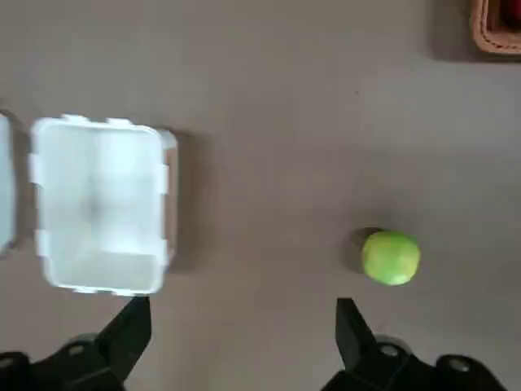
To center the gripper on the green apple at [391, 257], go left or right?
right
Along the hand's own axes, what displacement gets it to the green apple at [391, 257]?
right by 18.9 cm, down by 7.0 cm and forward by 29.4 cm
